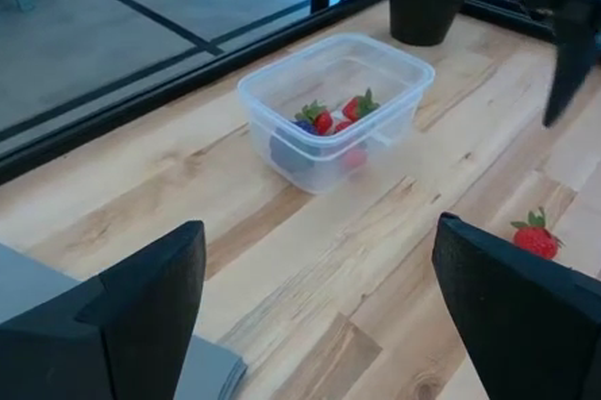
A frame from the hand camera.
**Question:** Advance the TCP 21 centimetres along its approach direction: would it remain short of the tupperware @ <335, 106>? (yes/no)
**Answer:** Yes

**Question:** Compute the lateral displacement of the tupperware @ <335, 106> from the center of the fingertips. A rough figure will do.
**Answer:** Right: 6 centimetres

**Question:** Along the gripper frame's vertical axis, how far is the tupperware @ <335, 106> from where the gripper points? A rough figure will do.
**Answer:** Down: 6 centimetres

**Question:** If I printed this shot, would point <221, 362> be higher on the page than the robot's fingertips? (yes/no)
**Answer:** No

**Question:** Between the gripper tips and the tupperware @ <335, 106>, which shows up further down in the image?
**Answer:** The gripper tips

